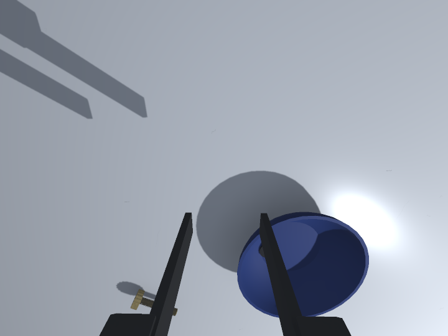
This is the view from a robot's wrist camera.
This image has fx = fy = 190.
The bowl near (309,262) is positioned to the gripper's right.
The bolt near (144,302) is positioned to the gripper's left.
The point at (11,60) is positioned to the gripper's left.
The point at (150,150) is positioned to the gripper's left.
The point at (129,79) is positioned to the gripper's left.
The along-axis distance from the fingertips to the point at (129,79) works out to 77 millimeters.
